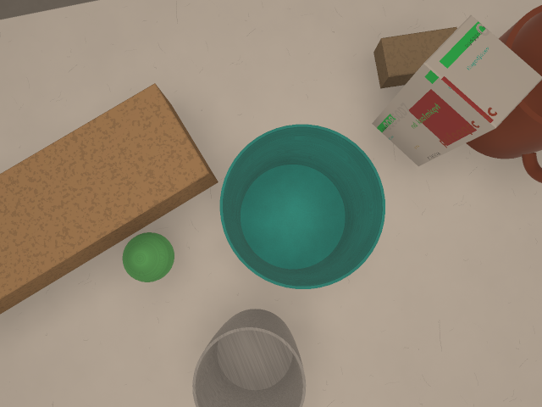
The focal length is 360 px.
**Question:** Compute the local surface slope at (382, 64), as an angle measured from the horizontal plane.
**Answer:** 89 degrees

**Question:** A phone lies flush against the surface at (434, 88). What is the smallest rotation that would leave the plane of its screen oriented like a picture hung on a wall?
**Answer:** 0 degrees

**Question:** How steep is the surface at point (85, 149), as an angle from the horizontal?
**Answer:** 0 degrees

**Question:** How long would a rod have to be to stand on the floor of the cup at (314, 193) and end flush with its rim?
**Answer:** 10 cm

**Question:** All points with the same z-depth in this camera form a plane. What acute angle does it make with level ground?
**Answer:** 5 degrees

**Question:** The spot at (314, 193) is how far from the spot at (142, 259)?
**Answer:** 15 cm

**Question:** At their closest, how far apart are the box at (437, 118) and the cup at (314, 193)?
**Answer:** 6 cm

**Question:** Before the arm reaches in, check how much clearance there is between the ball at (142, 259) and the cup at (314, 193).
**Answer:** 6 cm

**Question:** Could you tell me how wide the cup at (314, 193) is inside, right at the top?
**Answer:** 9 cm

